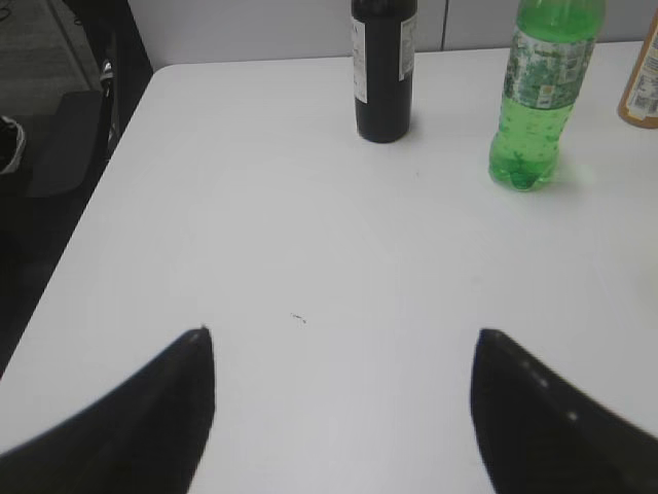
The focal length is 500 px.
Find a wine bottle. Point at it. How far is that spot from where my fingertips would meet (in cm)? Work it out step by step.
Where the fingertips would meet: at (341, 368), depth ≈ 12.0 cm
Wine bottle: at (382, 68), depth ≈ 46.3 cm
Ahead = object depth − fingertip depth = 46.3 − 12.0 = 34.3 cm
Right of the fingertips ≈ 4.4 cm
Down from the fingertips ≈ -18.2 cm
Straight-line distance = √(ahead² + right² + down²) = √(34.3² + 4.4² + (-18.2)²) = 39.1 cm
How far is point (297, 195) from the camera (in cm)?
46.9
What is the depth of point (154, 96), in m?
0.60
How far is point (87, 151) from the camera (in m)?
0.61
